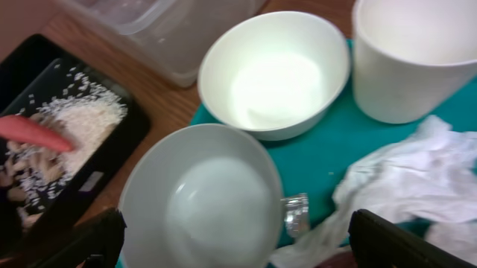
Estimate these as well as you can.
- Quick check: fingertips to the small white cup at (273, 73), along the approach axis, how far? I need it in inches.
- Approx. 6.8 in
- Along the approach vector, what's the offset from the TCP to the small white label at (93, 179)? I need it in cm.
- Approx. 11.7 cm
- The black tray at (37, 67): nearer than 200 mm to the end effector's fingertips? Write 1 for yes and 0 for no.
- 0
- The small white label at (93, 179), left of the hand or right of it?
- Left
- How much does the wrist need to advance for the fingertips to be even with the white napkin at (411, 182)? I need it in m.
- Approx. 0.048 m
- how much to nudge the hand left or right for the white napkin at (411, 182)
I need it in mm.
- Right: 105 mm
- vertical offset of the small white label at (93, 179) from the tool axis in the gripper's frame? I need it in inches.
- Down: 2.5 in
